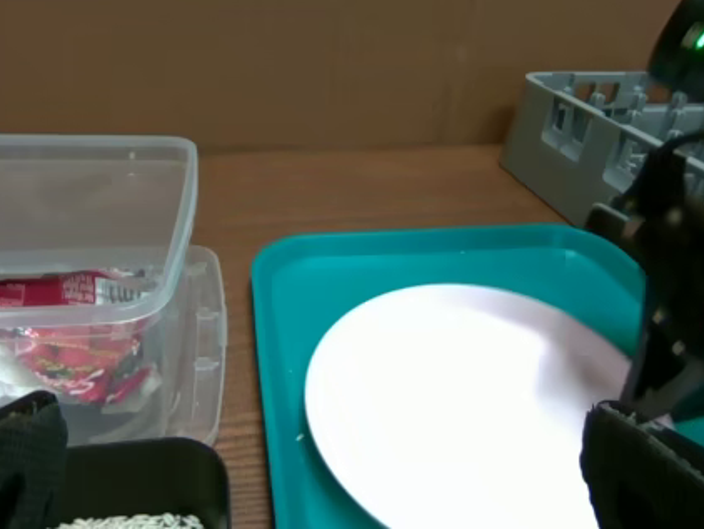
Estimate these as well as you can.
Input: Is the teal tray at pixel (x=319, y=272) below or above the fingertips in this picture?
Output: above
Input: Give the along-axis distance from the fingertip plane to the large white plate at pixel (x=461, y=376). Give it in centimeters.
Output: about 18.2 cm
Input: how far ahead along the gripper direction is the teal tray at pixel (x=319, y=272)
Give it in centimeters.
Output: about 28.8 cm
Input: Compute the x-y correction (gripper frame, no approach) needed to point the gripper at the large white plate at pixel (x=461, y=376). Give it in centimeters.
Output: 8.0 cm right, then 14.9 cm down
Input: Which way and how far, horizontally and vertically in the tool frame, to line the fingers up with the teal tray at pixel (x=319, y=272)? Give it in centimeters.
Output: 0.7 cm left, then 14.0 cm down
